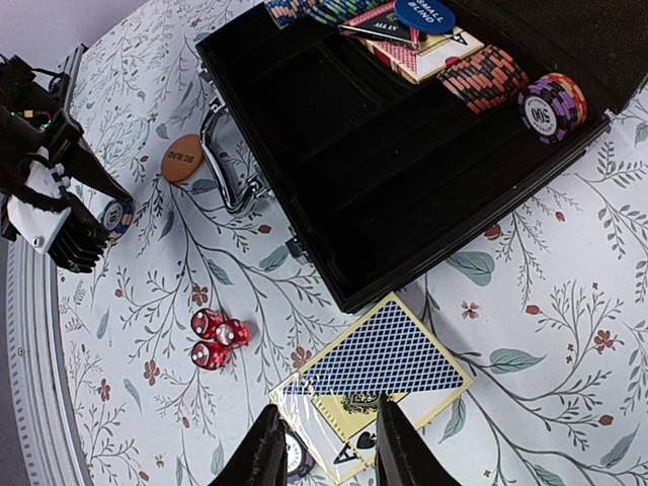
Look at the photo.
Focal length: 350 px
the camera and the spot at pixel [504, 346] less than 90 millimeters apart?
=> No.
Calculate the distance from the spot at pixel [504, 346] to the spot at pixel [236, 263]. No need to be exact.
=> 18 centimeters.
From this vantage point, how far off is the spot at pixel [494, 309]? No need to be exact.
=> 18 centimeters.
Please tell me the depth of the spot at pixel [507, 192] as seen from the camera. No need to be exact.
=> 16 centimeters.
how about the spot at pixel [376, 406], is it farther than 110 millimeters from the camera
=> Yes.
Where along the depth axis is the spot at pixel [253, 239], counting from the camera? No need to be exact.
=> 23 centimeters.
